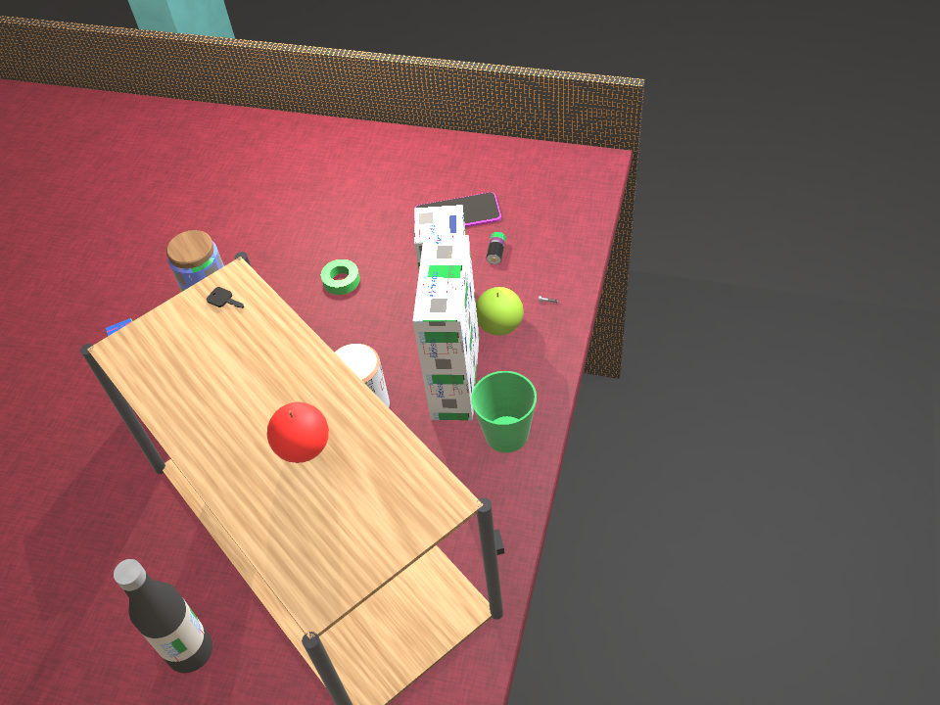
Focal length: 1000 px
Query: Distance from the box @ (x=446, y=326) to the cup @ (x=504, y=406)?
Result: around 0.7 feet
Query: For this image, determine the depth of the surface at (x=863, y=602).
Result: around 6.4 feet
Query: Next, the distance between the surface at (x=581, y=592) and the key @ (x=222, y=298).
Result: around 3.6 feet
